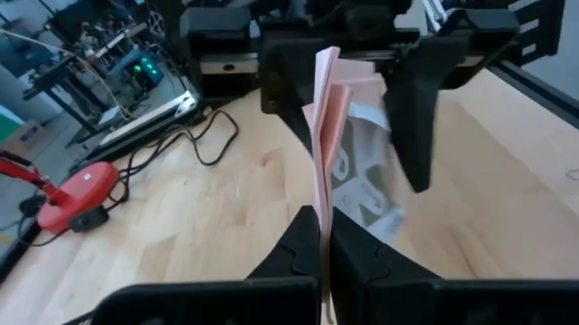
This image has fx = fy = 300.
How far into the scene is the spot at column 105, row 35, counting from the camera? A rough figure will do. Roughly 4.33 meters from the viewpoint.
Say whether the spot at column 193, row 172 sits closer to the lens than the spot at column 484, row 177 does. No
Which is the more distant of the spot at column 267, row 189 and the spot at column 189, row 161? I'd go with the spot at column 189, row 161.
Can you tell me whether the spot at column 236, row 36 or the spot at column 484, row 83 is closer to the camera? The spot at column 236, row 36 is nearer the lens.
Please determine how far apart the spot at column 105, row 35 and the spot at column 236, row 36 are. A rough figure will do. Straight line: 5.29 meters.
